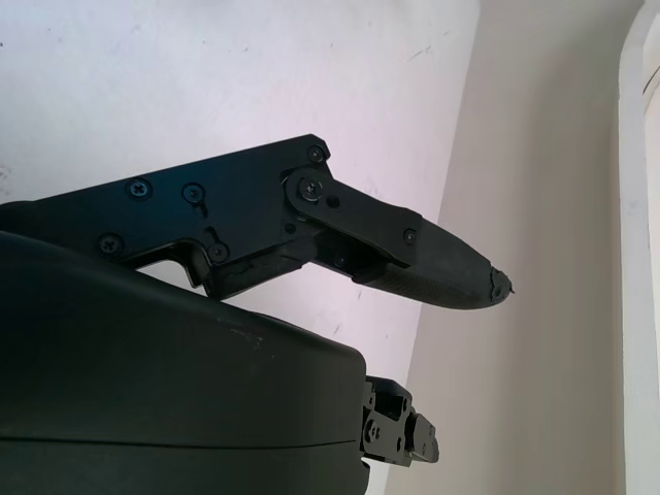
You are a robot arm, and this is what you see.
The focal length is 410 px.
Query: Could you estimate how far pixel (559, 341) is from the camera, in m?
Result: In camera coordinates, pixel (559, 341) has a depth of 0.490 m.
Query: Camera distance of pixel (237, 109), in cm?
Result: The distance between the lens and pixel (237, 109) is 26.6 cm.
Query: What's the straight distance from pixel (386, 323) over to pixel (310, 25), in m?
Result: Going straight from pixel (386, 323) to pixel (310, 25) covers 0.319 m.
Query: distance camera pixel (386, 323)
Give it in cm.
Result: Pixel (386, 323) lies at roughly 47.9 cm from the camera.
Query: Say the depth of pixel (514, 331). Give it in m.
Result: Pixel (514, 331) is at a depth of 0.518 m.
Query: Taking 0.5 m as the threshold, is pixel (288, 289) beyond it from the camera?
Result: no
